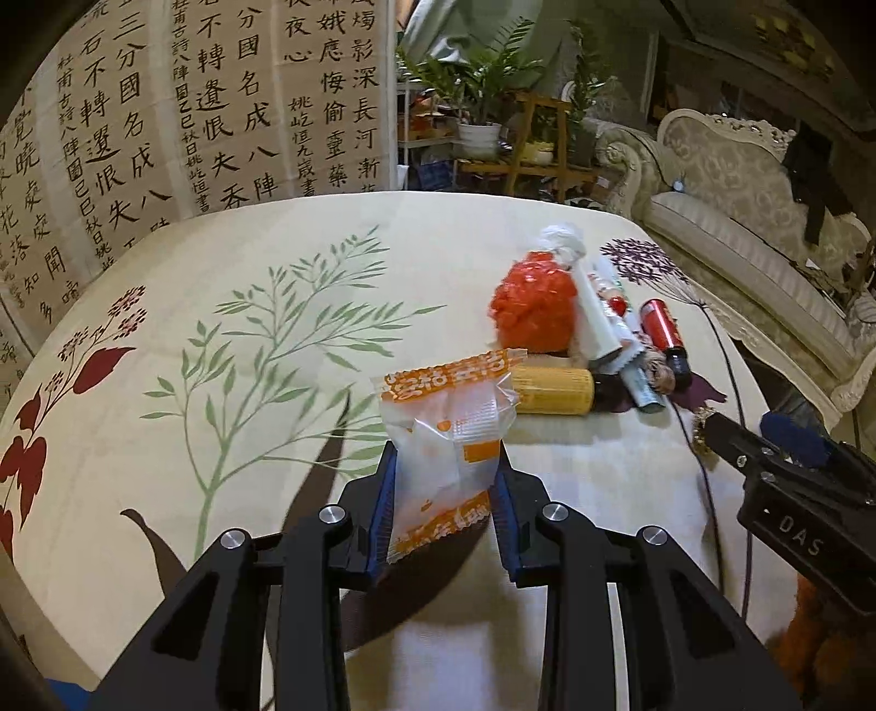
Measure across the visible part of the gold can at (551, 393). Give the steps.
True span ≈ 2.2 cm
Endpoints: (551, 413), (553, 367)
Apparent span = √((553 − 551)² + (413 − 367)²) = 46 px
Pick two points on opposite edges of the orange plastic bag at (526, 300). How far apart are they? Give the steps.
True span ≈ 4.6 cm
Endpoints: (492, 298), (573, 305)
Apparent span = √((573 − 492)² + (305 − 298)²) = 81 px
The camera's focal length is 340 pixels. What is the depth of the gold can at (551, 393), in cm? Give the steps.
Distance from the camera = focal length × true span ÷ apparent span = 340 × 2.2 ÷ 46 = 16.3 cm
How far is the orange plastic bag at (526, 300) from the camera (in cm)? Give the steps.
Distance from the camera = focal length × true span ÷ apparent span = 340 × 4.6 ÷ 81 = 19.3 cm
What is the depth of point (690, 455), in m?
0.148
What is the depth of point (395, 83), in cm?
72.2
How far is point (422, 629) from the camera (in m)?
0.098
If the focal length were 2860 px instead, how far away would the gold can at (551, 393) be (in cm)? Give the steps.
Distance from the camera = focal length × true span ÷ apparent span = 2860 × 2.2 ÷ 46 = 136.8 cm
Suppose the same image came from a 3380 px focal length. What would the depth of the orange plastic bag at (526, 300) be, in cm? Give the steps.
Distance from the camera = focal length × true span ÷ apparent span = 3380 × 4.6 ÷ 81 = 192.0 cm
